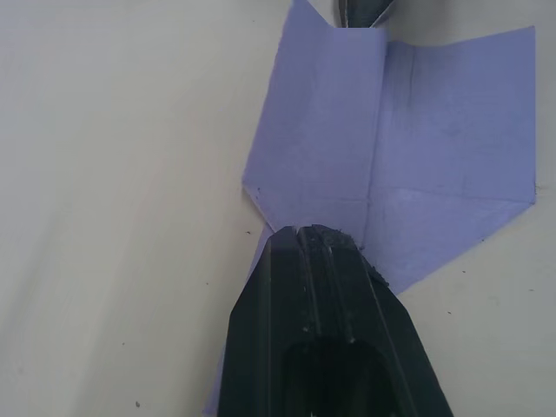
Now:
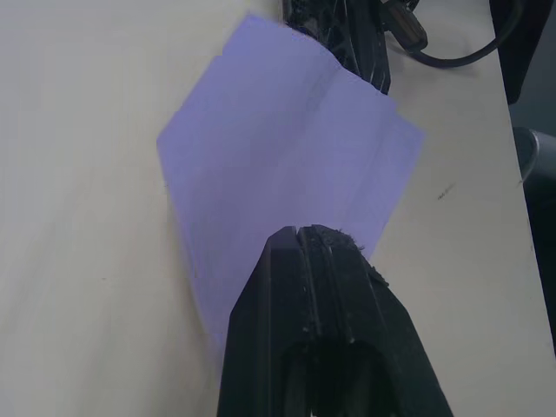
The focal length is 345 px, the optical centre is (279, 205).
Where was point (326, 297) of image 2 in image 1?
on the gripper
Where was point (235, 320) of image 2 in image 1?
on the gripper
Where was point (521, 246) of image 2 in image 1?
out of view
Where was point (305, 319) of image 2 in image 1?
on the gripper
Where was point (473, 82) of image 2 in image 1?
out of view
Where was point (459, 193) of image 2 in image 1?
out of view
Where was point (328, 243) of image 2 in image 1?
on the gripper
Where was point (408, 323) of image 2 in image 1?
on the gripper
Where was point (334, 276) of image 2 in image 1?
on the gripper
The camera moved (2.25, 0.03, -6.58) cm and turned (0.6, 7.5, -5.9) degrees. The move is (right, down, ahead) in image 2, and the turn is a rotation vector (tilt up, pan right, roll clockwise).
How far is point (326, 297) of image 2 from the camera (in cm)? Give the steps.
Same point in image 1: it moves with the camera, so can't triangulate
Estimated depth: about 6.2 cm
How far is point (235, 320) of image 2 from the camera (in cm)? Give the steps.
Same point in image 1: it moves with the camera, so can't triangulate
Estimated depth: about 6.5 cm
